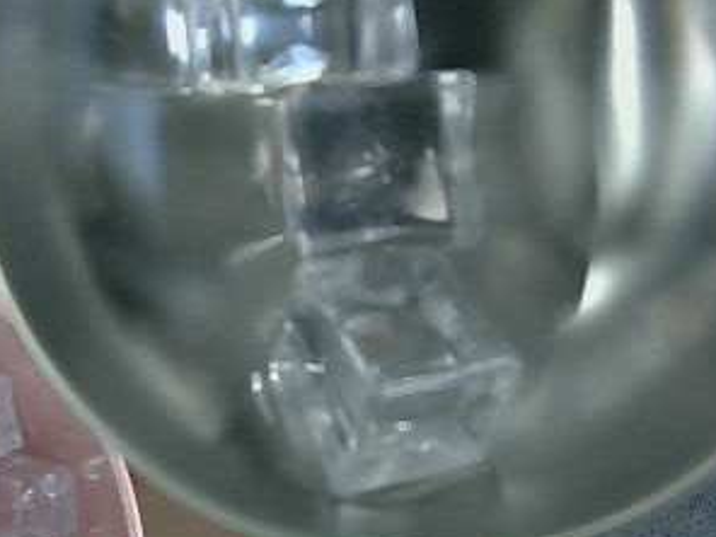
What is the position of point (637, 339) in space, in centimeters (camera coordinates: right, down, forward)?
(3.4, 0.9, 13.9)

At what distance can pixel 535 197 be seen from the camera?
0.484 feet

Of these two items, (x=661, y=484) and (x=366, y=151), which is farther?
(x=366, y=151)

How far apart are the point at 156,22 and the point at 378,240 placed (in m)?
0.040

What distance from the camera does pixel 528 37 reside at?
0.154 meters

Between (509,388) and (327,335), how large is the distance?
0.023 meters

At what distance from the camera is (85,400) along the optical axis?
11.9 centimetres

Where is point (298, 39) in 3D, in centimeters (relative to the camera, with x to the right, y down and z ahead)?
(-0.8, -3.0, 14.7)

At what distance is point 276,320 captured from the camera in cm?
13.7

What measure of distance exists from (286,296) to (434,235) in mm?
21

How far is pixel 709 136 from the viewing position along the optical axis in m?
0.144

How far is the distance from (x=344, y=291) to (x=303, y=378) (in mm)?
12

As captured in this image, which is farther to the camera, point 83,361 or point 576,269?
point 576,269

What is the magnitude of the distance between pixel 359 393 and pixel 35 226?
0.042m

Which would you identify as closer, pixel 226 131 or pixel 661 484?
pixel 661 484

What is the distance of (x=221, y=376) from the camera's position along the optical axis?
0.134m

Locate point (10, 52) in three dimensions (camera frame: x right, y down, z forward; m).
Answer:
(-0.040, -0.025, 0.129)

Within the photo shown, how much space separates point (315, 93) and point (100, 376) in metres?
0.047

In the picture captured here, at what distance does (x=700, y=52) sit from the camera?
14.7 cm

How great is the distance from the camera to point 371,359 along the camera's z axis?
5.18 inches

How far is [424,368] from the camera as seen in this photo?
13.2 centimetres
